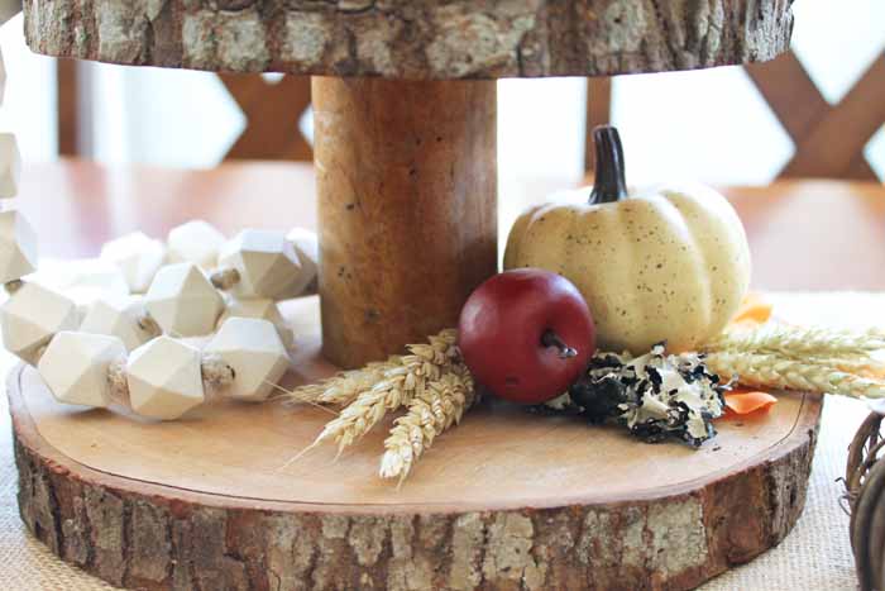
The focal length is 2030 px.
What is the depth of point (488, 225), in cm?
77.8
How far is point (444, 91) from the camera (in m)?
0.752
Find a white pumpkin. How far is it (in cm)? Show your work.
Position in the image: (641, 256)
Edges: (527, 210), (742, 296)
Apparent size = √((742 − 527)² + (296 − 210)²) = 232 px
Physical size ≈ 8.7 cm
Distance = focal length × physical size ÷ apparent size = 2030 × 8.7 ÷ 232 = 76.1 cm
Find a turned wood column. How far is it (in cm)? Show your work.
Position in the image: (401, 209)
Edges: (381, 358), (419, 82)
Apparent size = √((419 − 381)² + (358 − 82)²) = 279 px
Physical size ≈ 10.5 cm
Distance = focal length × physical size ÷ apparent size = 2030 × 10.5 ÷ 279 = 76.4 cm
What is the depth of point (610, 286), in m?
0.756
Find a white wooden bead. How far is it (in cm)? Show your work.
Position in the image: (263, 265)
Edges: (225, 243), (302, 287)
Apparent size = √((302 − 225)² + (287 − 243)²) = 89 px
Physical size ≈ 3.6 cm
Distance = focal length × physical size ÷ apparent size = 2030 × 3.6 ÷ 89 = 82.1 cm
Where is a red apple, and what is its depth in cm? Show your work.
Position in the image: (526, 334)
Edges: (463, 309), (588, 361)
Apparent size = √((588 − 463)² + (361 − 309)²) = 135 px
Physical size ≈ 4.8 cm
Distance = focal length × physical size ÷ apparent size = 2030 × 4.8 ÷ 135 = 72.2 cm
